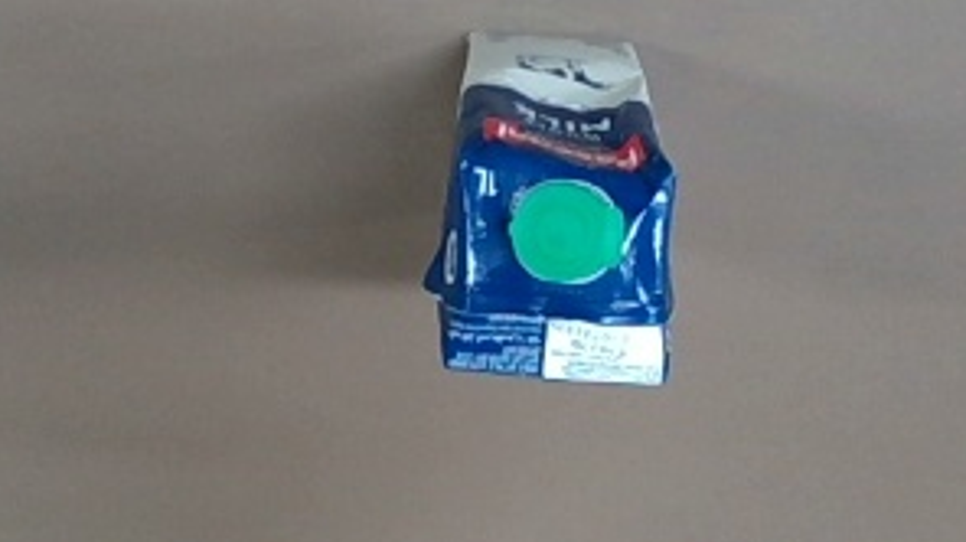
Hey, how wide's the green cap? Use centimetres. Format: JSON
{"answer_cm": 3.5}
